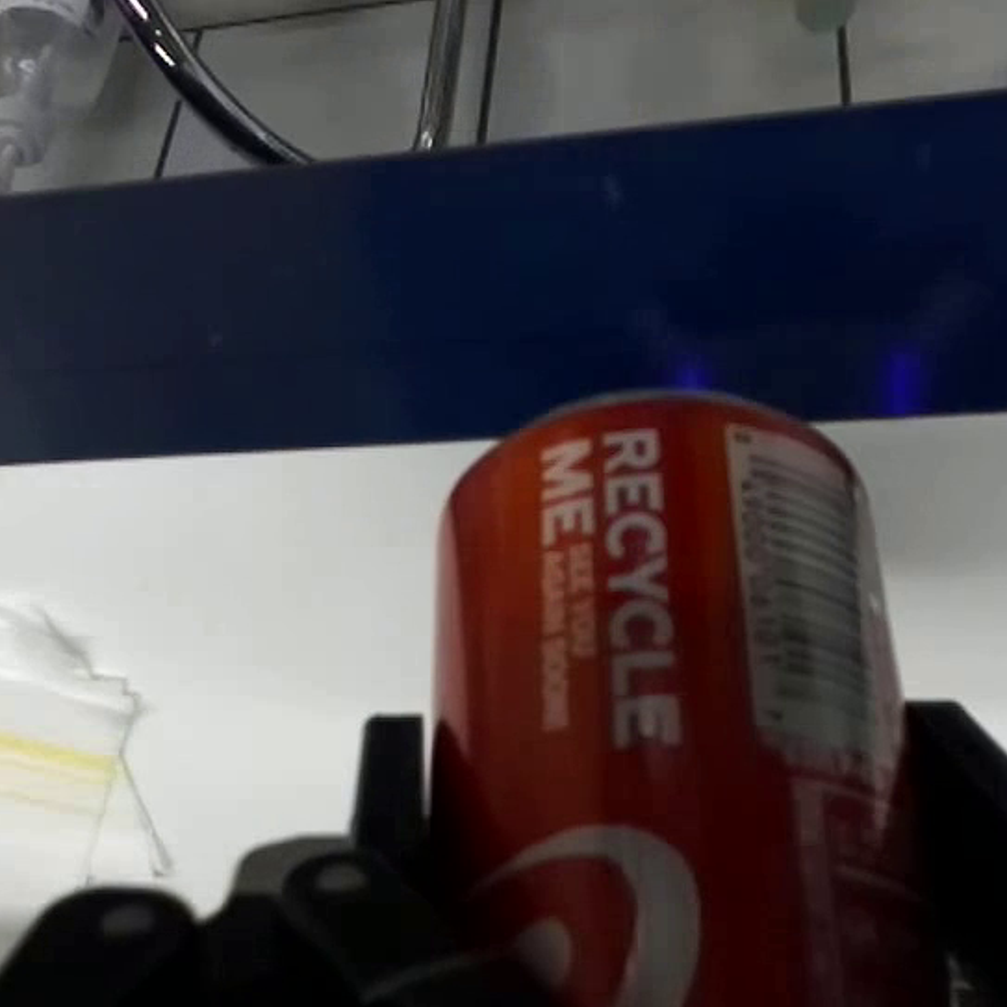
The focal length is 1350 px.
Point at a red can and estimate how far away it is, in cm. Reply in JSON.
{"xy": [677, 744], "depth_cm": 13.6}
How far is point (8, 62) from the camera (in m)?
0.78
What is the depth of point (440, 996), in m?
0.10
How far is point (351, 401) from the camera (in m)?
0.23
